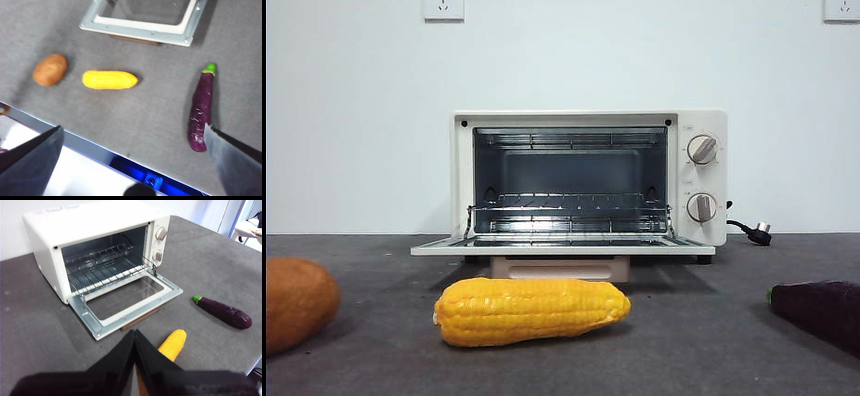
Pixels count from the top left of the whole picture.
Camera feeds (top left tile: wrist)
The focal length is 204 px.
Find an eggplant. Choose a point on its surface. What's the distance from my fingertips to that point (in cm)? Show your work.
Where the fingertips would meet: pixel (136, 130), depth ≈ 13.4 cm
Eggplant: pixel (201, 108), depth ≈ 35.6 cm
Forward = object depth - fingertip depth = 35.6 - 13.4 = 22.2 cm
Right of the fingertips ≈ 11.2 cm
Down from the fingertips ≈ 0.4 cm
Total distance = √(forward² + right² + down²) = √(22.2² + 11.2² + 0.4²) = 24.9 cm
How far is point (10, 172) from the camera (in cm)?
8.0
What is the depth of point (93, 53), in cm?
53.0
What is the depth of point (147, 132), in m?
0.416
